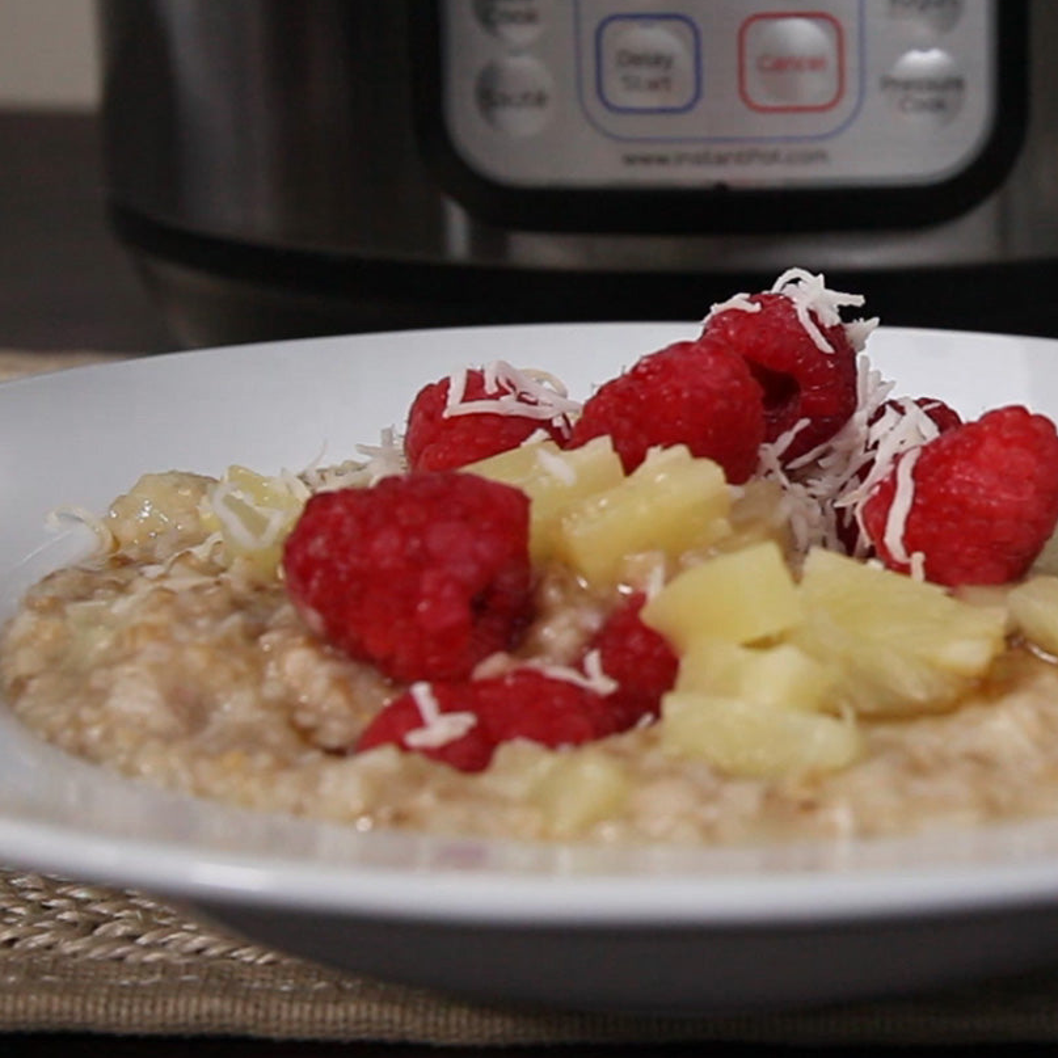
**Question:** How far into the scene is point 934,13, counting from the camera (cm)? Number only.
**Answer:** 60.7

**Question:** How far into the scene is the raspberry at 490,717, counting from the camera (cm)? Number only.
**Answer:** 43.2

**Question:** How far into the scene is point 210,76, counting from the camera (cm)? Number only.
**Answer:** 63.4

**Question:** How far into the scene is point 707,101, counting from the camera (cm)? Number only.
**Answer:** 60.9

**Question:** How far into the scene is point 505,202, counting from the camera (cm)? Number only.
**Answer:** 61.8

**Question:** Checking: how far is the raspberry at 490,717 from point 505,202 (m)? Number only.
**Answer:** 0.202

